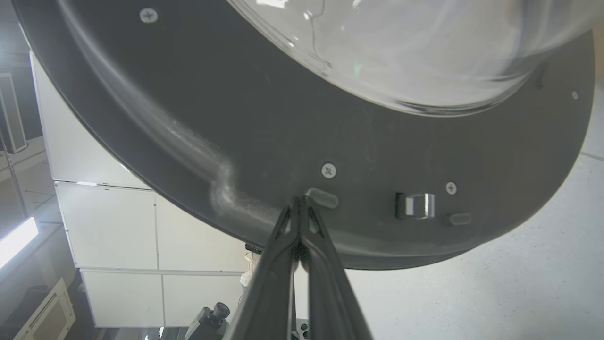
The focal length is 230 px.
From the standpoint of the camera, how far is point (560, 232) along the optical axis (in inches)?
15.22

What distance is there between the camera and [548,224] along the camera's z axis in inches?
15.98

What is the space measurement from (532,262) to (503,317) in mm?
120

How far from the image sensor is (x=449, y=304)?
507 millimetres

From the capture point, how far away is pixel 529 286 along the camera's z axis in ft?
1.32

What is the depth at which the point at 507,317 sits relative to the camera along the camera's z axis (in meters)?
0.42

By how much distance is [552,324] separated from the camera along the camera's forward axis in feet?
1.17

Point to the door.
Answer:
(188, 118)

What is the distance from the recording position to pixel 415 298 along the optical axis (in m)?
0.46

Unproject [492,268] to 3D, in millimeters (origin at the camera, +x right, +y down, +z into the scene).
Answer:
(399, 206, 468)

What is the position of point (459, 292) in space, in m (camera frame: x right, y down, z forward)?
(0.353, 0.272, 0.504)

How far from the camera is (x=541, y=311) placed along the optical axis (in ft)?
1.23
